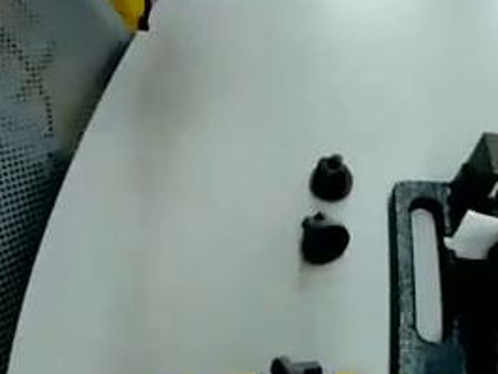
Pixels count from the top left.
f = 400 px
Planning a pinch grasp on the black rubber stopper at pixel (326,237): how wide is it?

0.7 in.

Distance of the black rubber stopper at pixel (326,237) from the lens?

5.8 in.

